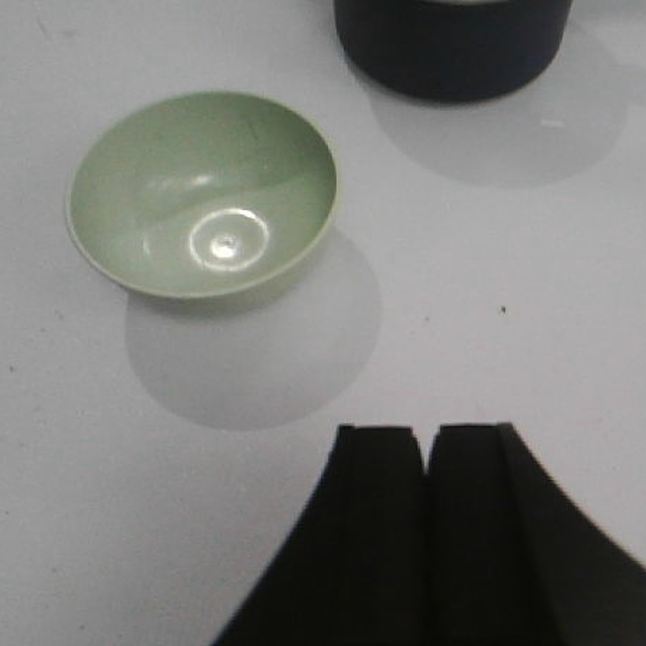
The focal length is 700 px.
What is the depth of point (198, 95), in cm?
39.8
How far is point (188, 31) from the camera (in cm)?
49.7
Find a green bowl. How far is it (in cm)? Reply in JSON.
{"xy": [205, 198], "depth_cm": 42.6}
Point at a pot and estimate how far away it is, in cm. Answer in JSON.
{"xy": [438, 31], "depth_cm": 41.4}
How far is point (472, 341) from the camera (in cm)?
38.0
